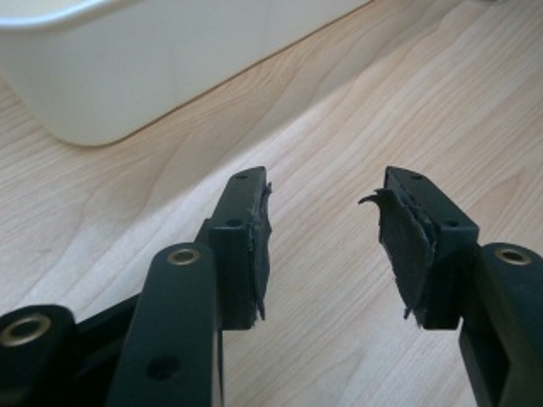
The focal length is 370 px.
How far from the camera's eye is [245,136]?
7.78 inches

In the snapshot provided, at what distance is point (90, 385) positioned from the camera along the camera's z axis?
0.064 metres

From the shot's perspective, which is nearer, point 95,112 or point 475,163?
point 95,112

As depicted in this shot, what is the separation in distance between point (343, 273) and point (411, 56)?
0.160 m

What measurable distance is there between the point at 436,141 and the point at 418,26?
0.327 feet

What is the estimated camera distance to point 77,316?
0.152m

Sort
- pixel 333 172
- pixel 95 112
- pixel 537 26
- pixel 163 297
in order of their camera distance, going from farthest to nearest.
pixel 537 26
pixel 333 172
pixel 95 112
pixel 163 297

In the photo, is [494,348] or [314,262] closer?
[494,348]

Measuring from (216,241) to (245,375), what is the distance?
0.297 feet

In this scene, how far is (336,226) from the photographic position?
0.591 feet

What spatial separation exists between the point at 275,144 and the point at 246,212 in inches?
4.59

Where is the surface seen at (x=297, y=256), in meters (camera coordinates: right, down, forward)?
(0.012, 0.025, 0.172)

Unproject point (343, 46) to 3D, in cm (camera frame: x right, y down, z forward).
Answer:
(4.7, -10.2, 23.6)

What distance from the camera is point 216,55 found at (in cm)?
18.3

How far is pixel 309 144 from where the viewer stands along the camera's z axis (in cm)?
19.9

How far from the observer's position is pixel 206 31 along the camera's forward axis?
165 mm

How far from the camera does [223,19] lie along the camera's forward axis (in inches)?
6.56

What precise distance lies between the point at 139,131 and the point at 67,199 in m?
0.047

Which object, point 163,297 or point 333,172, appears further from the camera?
point 333,172

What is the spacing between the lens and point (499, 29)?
263 millimetres

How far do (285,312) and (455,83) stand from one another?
0.607ft

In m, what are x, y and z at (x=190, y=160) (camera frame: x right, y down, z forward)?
(-0.040, -0.022, 0.188)

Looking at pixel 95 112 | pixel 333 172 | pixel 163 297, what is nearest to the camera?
pixel 163 297
